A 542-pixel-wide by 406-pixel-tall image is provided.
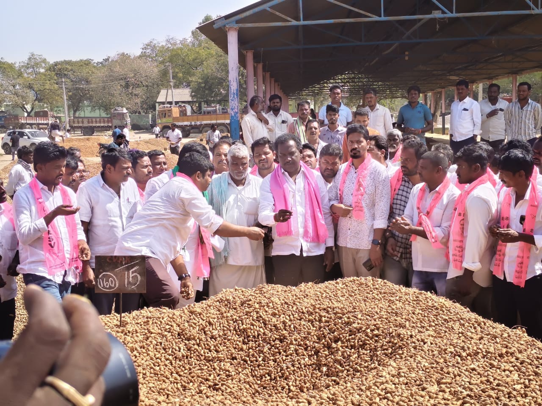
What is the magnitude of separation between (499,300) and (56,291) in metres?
3.09

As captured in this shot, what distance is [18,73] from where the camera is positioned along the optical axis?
167ft

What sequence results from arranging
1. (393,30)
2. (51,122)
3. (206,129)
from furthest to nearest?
(51,122) → (206,129) → (393,30)

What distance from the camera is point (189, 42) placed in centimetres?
6406

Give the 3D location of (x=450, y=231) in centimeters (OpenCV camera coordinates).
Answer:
(131, 21, 352)

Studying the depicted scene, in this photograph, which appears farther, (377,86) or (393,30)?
(377,86)

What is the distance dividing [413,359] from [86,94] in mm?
55379

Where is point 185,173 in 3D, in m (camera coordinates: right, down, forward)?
(-0.61, -0.21, 3.43)

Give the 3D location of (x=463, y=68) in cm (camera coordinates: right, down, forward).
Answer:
(700, -490, 1752)

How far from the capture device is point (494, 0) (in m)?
10.5

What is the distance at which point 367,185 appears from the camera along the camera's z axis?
13.4ft

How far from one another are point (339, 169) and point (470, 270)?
1493mm

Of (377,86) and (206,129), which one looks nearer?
(377,86)

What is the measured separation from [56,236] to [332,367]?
7.42 feet

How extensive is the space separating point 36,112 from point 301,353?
156 ft

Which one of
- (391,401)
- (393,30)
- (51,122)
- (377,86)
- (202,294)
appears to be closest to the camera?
(391,401)

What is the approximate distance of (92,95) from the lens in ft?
169

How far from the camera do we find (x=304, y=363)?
7.82 feet

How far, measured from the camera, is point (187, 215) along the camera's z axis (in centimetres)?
337

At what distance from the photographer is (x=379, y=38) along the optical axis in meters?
14.8

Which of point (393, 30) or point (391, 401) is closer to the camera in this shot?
point (391, 401)

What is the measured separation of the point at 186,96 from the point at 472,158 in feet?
156

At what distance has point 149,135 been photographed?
40188 millimetres
